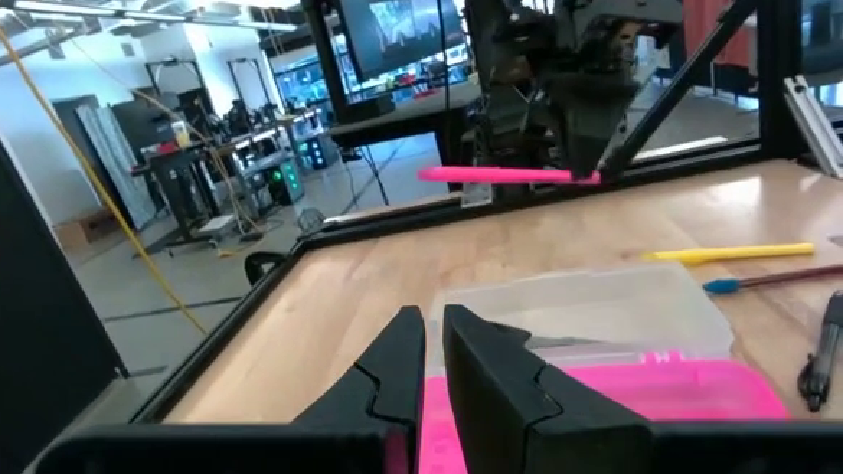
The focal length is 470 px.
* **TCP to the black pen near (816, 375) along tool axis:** 15 centimeters
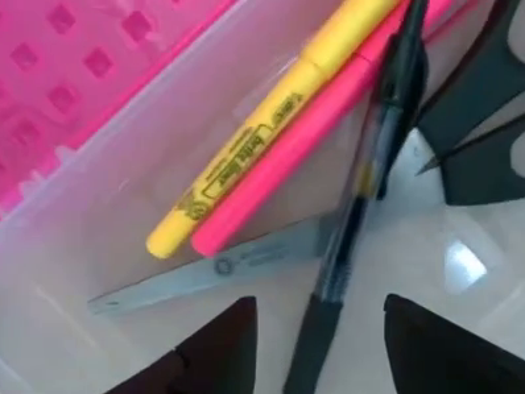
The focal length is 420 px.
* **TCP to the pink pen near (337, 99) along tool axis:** 2 centimeters
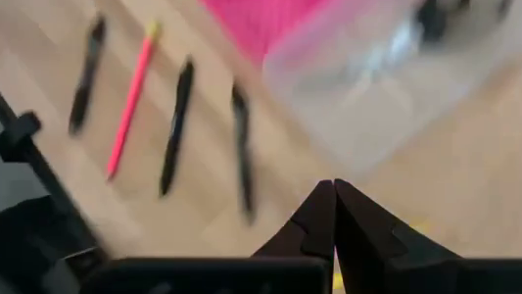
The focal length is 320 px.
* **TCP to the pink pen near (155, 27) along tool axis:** 27 centimeters
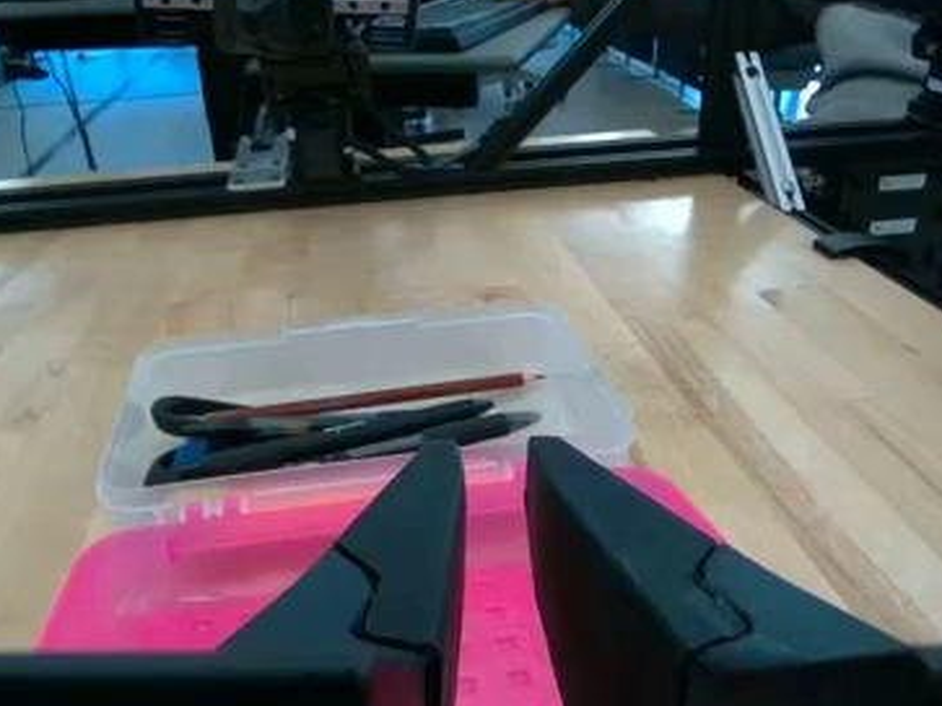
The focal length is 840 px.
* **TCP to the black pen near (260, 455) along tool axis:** 23 centimeters
